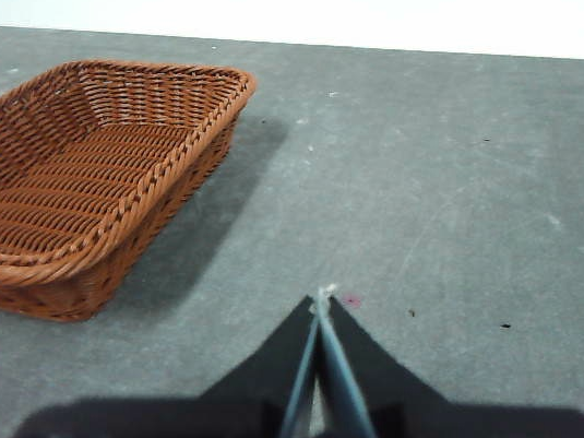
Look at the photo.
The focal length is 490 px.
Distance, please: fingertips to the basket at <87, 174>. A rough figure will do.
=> 33 cm
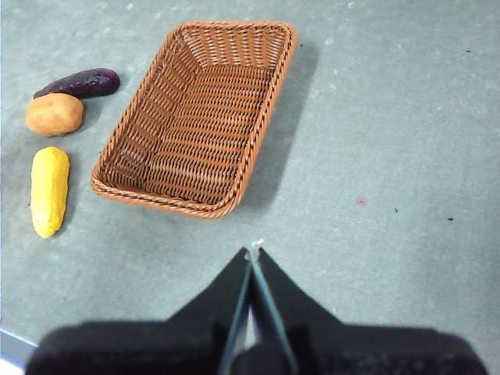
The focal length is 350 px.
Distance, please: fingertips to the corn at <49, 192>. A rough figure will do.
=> 42 cm
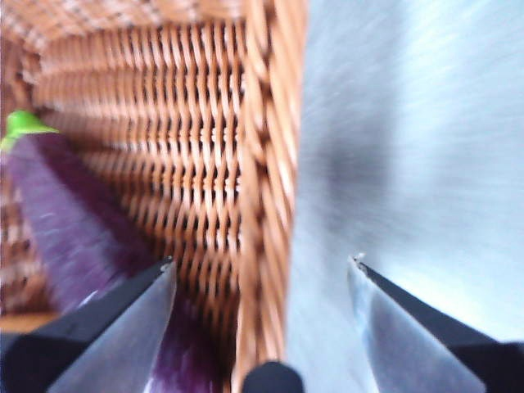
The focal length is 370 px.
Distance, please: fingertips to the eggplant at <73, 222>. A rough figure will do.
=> 8 cm
